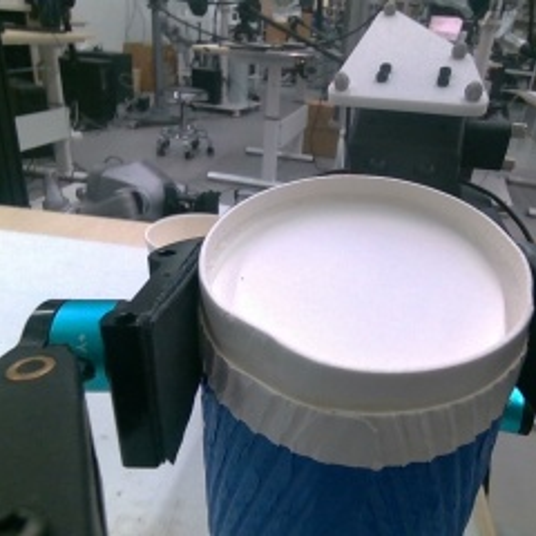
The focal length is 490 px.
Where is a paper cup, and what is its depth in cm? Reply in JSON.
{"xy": [365, 280], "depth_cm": 9.1}
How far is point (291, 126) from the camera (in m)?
2.931
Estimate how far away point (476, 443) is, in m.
0.077
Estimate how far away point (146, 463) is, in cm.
7.8
